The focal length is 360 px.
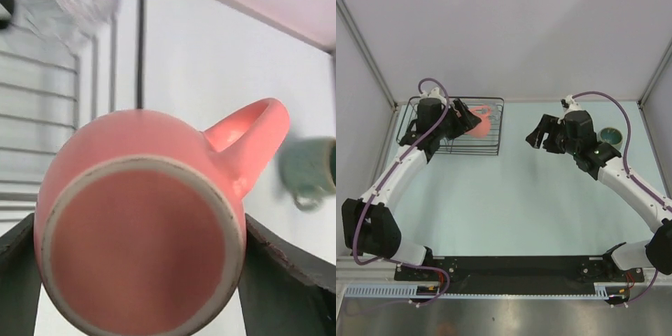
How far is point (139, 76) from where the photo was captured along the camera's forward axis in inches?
17.64

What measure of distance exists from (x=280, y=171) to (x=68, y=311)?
0.58 metres

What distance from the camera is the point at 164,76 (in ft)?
1.57

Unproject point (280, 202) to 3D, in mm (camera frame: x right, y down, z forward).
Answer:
(191, 59, 622)

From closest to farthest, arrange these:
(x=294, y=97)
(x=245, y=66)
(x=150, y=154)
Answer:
(x=150, y=154) → (x=245, y=66) → (x=294, y=97)

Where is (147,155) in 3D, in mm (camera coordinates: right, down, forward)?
(-5, -3, 92)

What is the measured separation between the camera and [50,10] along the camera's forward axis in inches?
11.81

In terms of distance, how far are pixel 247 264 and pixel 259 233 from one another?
0.01m

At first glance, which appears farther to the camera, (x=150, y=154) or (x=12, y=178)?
(x=12, y=178)

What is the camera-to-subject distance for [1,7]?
1.095ft

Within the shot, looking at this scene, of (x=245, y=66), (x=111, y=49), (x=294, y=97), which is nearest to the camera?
(x=111, y=49)

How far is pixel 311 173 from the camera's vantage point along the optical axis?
58.8 cm

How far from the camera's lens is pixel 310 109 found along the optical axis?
0.73 m

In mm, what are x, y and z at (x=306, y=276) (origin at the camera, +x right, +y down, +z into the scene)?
(32, 25, 83)

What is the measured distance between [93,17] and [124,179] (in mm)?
251

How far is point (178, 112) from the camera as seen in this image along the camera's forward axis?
0.49 metres

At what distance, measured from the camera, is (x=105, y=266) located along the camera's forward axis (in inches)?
3.82

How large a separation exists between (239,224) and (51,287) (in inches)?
2.19

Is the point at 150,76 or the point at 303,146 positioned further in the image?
the point at 303,146

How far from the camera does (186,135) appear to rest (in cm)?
11.4

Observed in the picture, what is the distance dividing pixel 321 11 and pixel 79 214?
71.8 cm

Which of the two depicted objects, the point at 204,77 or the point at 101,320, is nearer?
the point at 101,320

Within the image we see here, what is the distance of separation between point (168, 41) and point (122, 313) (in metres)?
0.45
